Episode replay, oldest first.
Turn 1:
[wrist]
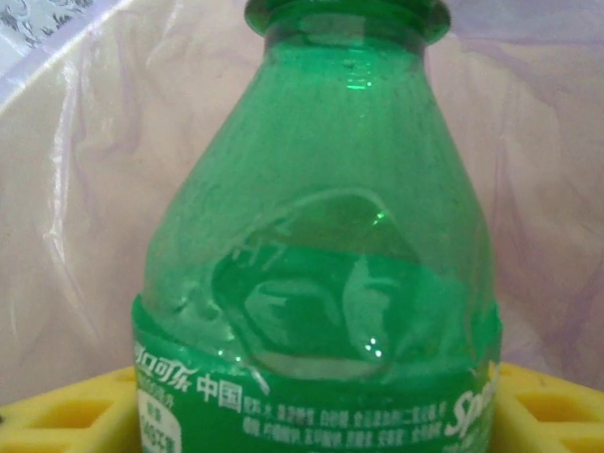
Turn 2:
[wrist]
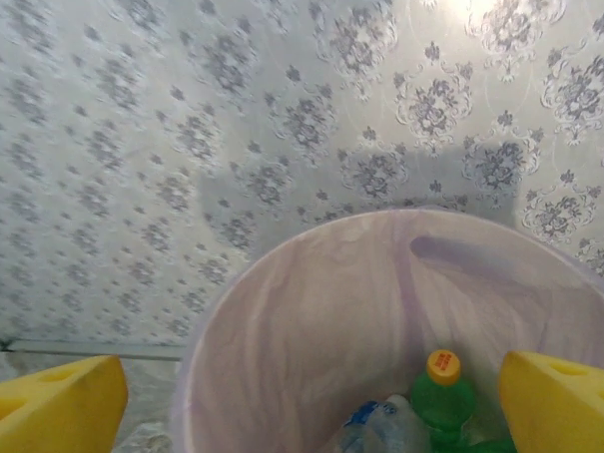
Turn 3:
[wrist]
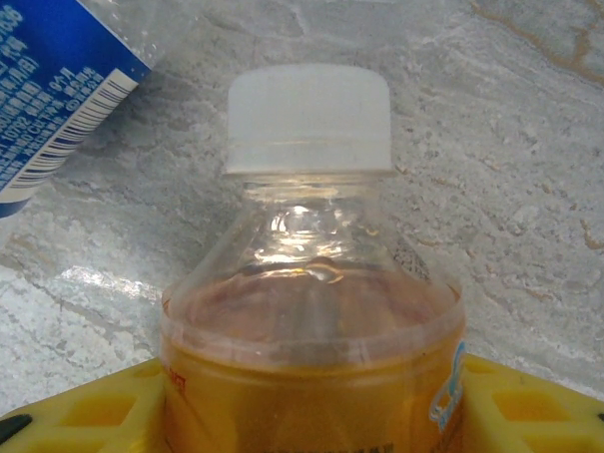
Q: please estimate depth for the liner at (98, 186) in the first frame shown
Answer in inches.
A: Roughly 5.3 inches
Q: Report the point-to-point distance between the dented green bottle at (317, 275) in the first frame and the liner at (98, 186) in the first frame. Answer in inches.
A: Roughly 4.2 inches
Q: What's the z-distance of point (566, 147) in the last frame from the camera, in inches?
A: Roughly 3.9 inches
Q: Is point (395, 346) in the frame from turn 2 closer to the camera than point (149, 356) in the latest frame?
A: No
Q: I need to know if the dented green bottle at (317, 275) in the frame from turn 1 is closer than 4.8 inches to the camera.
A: Yes
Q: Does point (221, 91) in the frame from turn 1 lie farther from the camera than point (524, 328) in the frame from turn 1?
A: No
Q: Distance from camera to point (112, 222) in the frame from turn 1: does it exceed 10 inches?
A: No
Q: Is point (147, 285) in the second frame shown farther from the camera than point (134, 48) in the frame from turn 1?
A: Yes
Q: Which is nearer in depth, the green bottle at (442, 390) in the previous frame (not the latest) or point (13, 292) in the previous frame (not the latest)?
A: The green bottle at (442, 390) in the previous frame (not the latest)
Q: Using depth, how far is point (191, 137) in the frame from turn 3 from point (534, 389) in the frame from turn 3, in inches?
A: Roughly 3.6 inches
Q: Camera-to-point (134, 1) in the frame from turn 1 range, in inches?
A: Roughly 4.7 inches
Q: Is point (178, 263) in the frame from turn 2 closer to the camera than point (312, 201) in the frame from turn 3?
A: No
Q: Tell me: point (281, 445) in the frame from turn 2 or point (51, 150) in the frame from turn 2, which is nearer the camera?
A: Point (281, 445) in the frame from turn 2
